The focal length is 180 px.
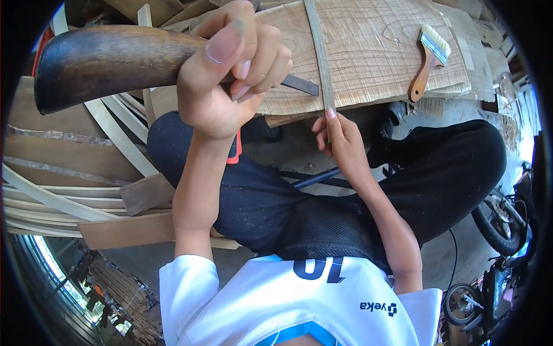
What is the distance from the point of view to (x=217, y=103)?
0.319ft

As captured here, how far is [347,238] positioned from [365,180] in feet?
0.347

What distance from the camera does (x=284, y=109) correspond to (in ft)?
0.909

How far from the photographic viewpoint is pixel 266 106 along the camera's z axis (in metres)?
0.279

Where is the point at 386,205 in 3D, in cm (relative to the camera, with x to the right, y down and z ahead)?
(17.3, 4.5, 23.1)

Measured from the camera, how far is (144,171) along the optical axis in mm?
598

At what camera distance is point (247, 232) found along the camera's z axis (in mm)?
339

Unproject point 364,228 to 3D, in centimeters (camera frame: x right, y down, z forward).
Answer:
(17.8, 10.4, 31.0)

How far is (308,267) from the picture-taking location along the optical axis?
0.749 ft

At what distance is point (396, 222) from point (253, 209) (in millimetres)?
251

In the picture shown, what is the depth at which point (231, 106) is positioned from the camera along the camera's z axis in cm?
11.4

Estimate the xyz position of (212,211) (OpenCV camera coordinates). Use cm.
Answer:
(-10.2, 5.8, 27.8)

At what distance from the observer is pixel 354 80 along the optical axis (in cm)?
23.9

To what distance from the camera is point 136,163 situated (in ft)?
1.822

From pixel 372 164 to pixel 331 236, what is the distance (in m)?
0.366
